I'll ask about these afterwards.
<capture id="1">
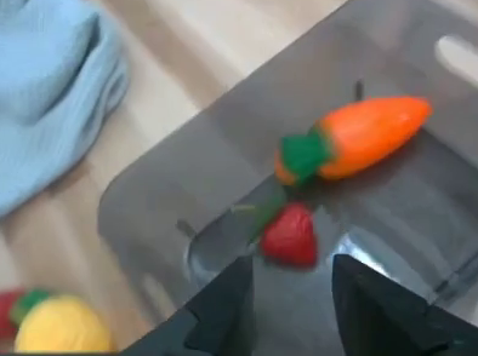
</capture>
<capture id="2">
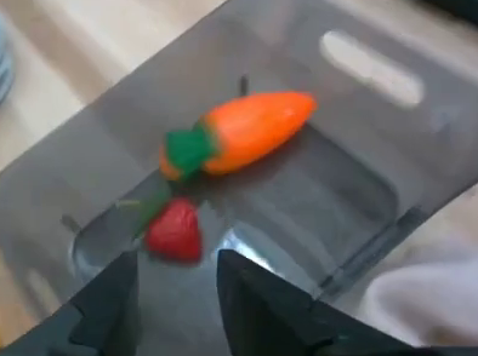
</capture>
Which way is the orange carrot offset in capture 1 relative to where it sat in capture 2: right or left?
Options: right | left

right

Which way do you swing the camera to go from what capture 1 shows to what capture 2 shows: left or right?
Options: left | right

right

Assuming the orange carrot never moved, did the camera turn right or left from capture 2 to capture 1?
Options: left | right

left

